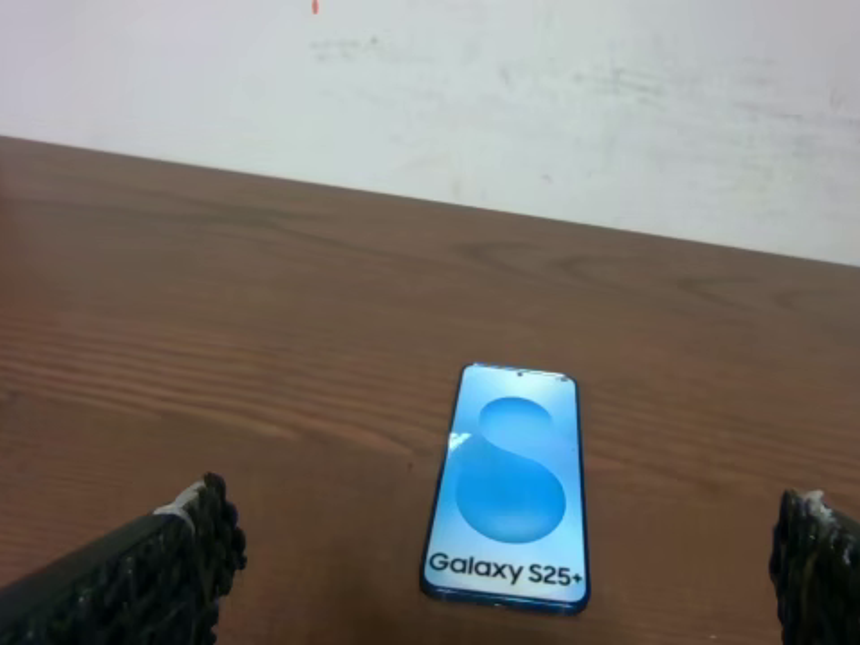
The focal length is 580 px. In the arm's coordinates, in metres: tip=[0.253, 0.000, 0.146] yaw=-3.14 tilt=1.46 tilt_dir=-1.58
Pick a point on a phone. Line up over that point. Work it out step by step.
Phone: pixel (507, 538)
Spot straight below the gripper: below the picture
Gap right in the picture ≈ 0.020 m
Gap up in the picture ≈ 0.112 m
Picture right, in the arm's axes = (cos(yaw), sin(yaw)) = (cos(-3.14), sin(-3.14)) = (-1.000, -0.002)
Picture up, in the arm's axes = (-sin(yaw), cos(yaw)) = (0.002, -1.000)
Move = gap right · picture right + gap up · picture up = 0.020 · (-1.000, -0.002) + 0.112 · (0.002, -1.000) = (-0.020, -0.112) m
Goal = tip + move = (0.253, 0.000) + (-0.020, -0.112) = (0.233, -0.112) m
Length of the move = √((-0.020)² + (-0.112)²) = 0.114 m
Lined up already (within 0.02 m)? 0.114 ≥ 0.02, so no
